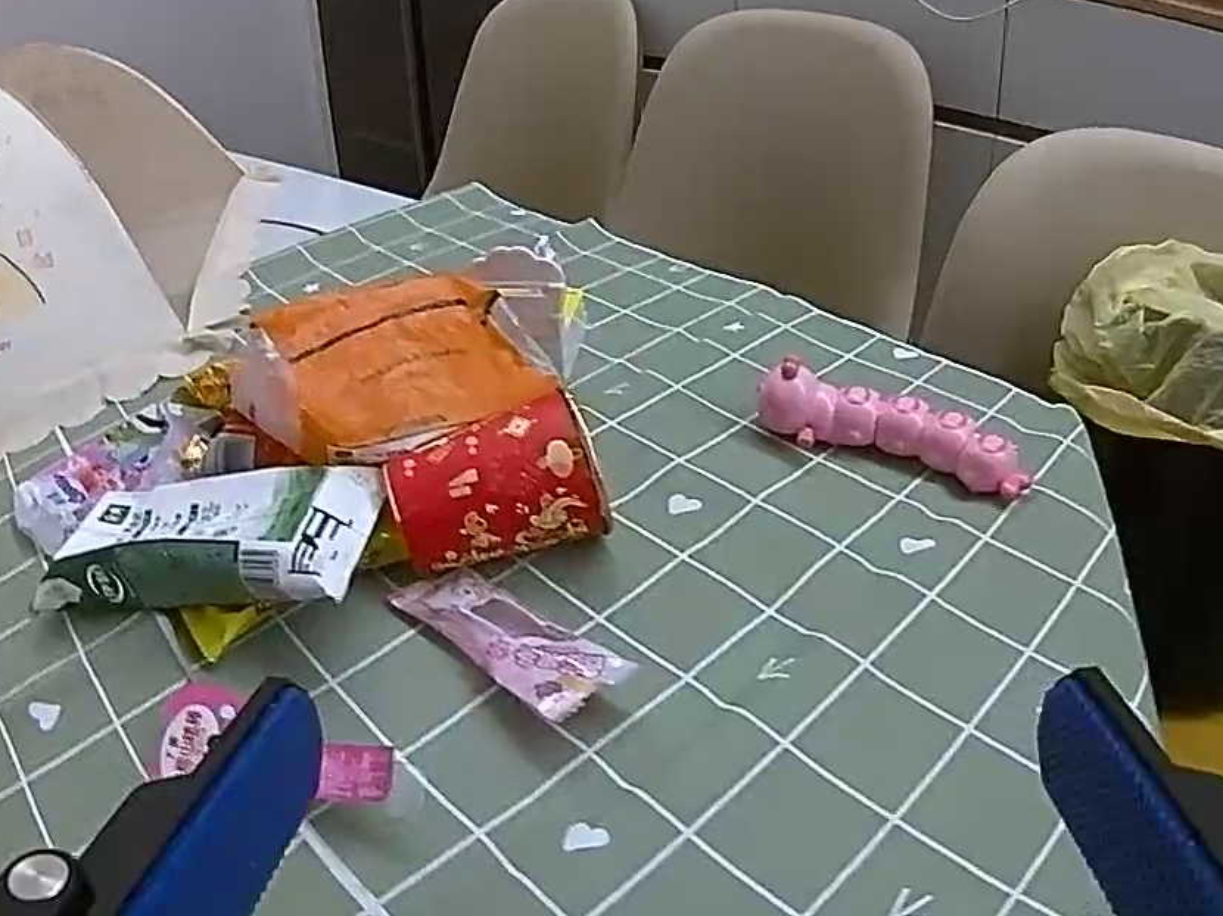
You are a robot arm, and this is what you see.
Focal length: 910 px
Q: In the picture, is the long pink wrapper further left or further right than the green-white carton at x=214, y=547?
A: right
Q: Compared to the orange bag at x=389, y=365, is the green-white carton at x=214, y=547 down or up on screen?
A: down
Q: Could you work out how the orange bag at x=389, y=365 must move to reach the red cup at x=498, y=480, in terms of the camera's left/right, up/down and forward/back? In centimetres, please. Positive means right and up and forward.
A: 6.2, -5.0, -4.9
